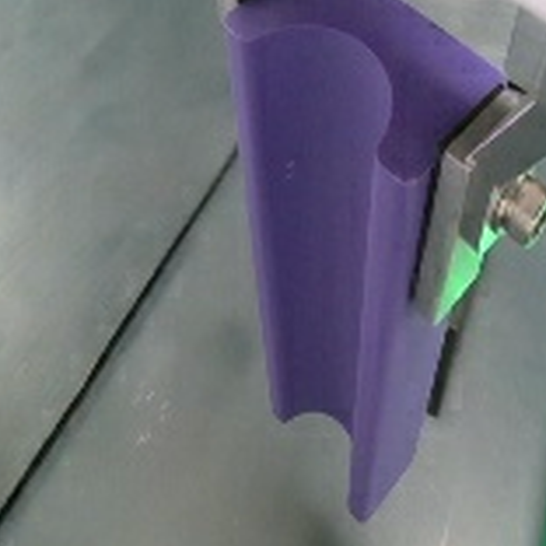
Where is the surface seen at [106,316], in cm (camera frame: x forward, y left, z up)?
(40.0, 11.8, -2.4)

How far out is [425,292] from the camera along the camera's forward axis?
13.2cm

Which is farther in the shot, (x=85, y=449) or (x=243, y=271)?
(x=243, y=271)

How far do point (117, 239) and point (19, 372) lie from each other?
0.321ft

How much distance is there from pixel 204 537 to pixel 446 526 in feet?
0.480

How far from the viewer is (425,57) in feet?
0.420

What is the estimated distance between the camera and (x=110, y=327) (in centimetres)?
40.0

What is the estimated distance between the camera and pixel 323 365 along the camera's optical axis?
0.784 ft

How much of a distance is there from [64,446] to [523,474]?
0.978ft

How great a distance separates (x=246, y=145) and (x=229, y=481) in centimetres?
22.8

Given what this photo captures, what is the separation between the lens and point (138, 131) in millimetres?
441

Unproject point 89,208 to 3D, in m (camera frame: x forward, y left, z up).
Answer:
(0.407, 0.132, 0.035)

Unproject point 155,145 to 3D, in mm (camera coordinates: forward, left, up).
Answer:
(448, 93, 76)

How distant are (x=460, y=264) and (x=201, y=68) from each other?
402 millimetres

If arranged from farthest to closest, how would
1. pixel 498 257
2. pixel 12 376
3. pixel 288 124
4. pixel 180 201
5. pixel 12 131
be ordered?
pixel 180 201 > pixel 498 257 > pixel 12 131 > pixel 12 376 > pixel 288 124

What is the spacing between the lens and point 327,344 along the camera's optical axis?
23.1 cm

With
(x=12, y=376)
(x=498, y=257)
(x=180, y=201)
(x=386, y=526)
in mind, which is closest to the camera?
(x=386, y=526)

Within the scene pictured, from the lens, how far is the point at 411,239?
0.405 feet

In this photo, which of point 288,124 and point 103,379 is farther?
point 103,379

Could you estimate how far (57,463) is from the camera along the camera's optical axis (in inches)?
14.35

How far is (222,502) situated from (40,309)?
15.6 centimetres

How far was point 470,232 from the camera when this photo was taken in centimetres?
11.3

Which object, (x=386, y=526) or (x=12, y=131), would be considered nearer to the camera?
(x=386, y=526)
